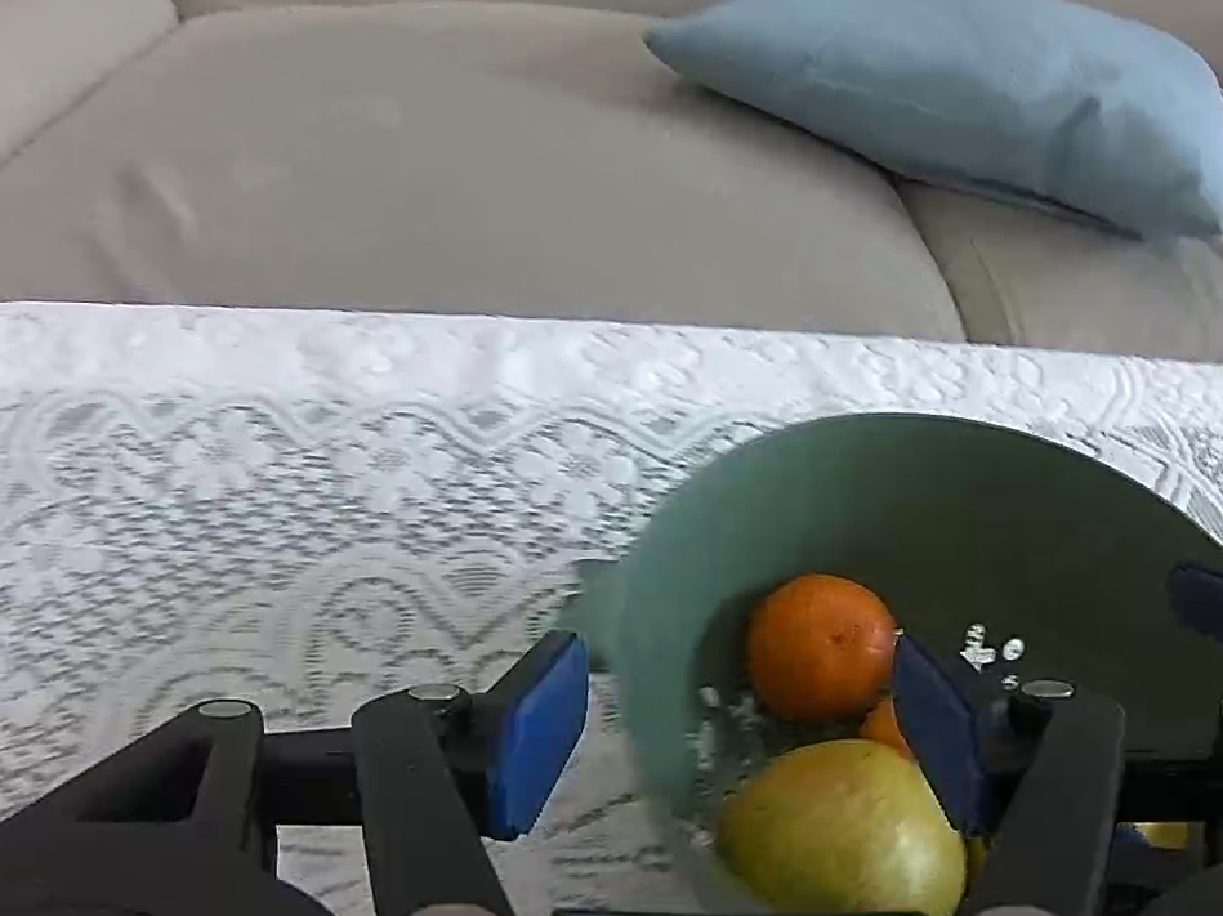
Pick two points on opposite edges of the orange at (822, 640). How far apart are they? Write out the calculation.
Real size ≈ 4.6 cm
Edges: (822, 575), (822, 722)
Size in pixels = 722 − 575 = 147 px
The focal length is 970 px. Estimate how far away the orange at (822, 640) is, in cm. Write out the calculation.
Distance from the camera = focal length × real size ÷ size in pixels = 970 × 4.6 ÷ 147 = 30.4 cm
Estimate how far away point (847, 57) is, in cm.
65.7
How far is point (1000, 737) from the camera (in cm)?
10.6
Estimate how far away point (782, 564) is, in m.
0.304
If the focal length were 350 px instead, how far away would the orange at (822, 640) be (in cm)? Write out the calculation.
Distance from the camera = focal length × real size ÷ size in pixels = 350 × 4.6 ÷ 147 = 11.0 cm
